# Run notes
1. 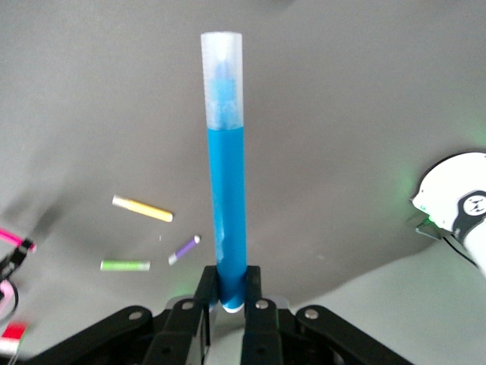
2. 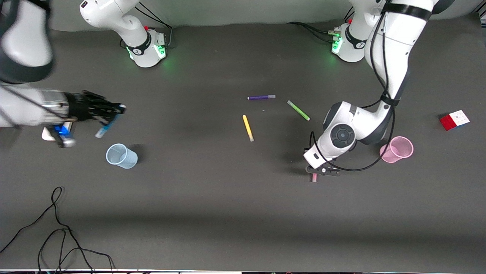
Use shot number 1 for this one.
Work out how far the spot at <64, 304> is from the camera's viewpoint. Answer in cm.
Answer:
Approx. 98.9 cm.
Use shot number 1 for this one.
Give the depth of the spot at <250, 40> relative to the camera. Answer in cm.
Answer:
Approx. 42.7 cm.
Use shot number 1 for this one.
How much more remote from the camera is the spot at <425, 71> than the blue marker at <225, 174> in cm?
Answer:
Approx. 33.9 cm.
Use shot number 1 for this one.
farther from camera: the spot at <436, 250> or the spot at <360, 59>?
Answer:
The spot at <436, 250>.
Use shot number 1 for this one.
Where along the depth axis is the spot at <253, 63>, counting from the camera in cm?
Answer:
Approx. 44.9 cm.
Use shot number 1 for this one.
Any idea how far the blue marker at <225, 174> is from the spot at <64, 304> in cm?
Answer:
Approx. 113.7 cm.
